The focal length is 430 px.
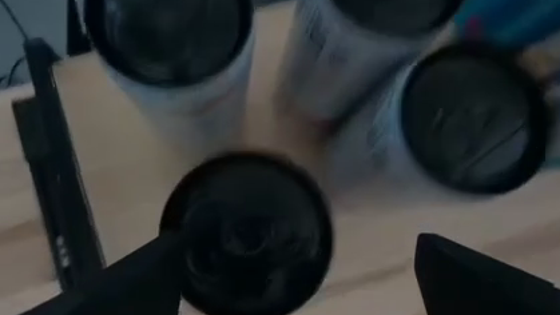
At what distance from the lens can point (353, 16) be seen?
5.90 inches

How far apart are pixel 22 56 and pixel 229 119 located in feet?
4.324

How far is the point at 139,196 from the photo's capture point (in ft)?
0.930

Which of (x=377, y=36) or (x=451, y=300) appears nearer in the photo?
(x=451, y=300)

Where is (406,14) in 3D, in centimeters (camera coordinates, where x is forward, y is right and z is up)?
(15.2, 4.3, 4.9)

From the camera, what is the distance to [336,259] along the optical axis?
0.435 metres

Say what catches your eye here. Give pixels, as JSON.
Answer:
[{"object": "dark-topped can", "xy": [247, 238]}]

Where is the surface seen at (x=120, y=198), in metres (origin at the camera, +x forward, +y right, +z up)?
(0.282, -0.105, -0.027)

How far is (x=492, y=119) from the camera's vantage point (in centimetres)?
15.0

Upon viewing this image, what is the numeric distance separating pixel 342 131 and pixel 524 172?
0.311 ft

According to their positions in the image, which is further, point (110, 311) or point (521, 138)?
point (521, 138)

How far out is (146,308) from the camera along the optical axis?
7.8 cm

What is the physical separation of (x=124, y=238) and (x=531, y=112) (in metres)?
0.238

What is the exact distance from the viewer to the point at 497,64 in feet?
0.505

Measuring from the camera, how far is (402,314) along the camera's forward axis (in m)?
0.434

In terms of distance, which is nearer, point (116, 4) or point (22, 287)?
point (116, 4)

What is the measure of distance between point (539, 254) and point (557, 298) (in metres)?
0.457

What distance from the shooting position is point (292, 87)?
0.774ft
